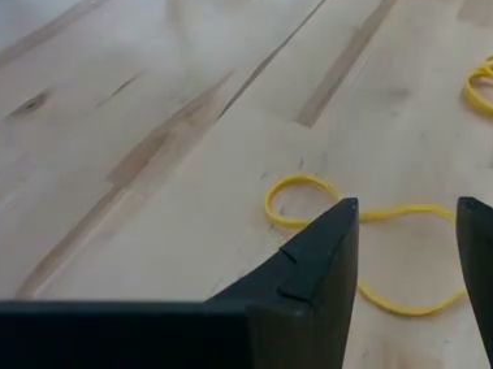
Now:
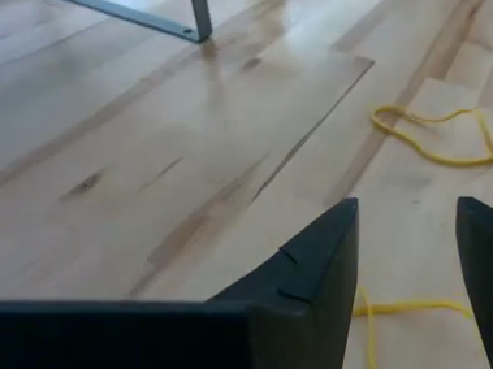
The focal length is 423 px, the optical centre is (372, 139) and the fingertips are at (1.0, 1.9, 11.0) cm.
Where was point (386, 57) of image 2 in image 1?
out of view
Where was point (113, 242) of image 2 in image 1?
[68, 162]
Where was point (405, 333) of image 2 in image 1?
[387, 239]
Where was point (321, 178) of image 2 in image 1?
[293, 94]
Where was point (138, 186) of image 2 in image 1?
[91, 105]
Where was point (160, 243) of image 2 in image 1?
[119, 162]
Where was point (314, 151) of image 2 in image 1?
[283, 67]
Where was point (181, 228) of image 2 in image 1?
[141, 146]
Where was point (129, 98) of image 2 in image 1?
[75, 14]
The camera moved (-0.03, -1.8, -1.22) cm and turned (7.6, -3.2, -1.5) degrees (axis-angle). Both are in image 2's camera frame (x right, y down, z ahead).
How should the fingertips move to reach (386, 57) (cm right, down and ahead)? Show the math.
In image 1: out of view, so can't triangulate
Depth by eye ≈ 35.6 cm
Right of the camera = (x − centre x) × depth / focal length = (386 − 372) × 35.6 / 423 = 1.2 cm
Down from the camera = (y − centre y) × depth / focal length = (57 − 139) × 35.6 / 423 = -6.9 cm
Offset = (right, down, depth) − fingertips = (1.2, -6.9, 35.6) − (1.0, 1.9, 11.0) = (0.2, -8.8, 24.6) cm
Would closing now pinch that exact spot? no
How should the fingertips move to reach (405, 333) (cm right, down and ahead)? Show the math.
In image 1: (387, 239)
Lens distortion: small
With the camera's turn undone = (387, 239) rotated by (-7.6, 3.2, 1.5) degrees = (408, 302)
Parallax in y = 302 − 333 = -31 px
Pixels from centre = 302 − 139 = 163 px
Depth = (focal length × move down − pixels from centre × move ahead) / parallax = (423 × (-1.8) − 163 × (-1.22)) / (-31) = (-761.4 − (-198.86)) / (-31) = -562.54 / (-31) = 18.1 cm
Right of the camera = (x − centre x) × depth / focal length = (405 − 372) × 18.1 / 423 = 1.4 cm
Down from the camera = (y − centre y) × depth / focal length = (333 − 139) × 18.1 / 423 = 8.3 cm
Offset = (right, down, depth) − fingertips = (1.4, 8.3, 18.1) − (1.0, 1.9, 11.0) = (0.4, 6.4, 7.1) cm
Would closing now pinch that exact spot? no
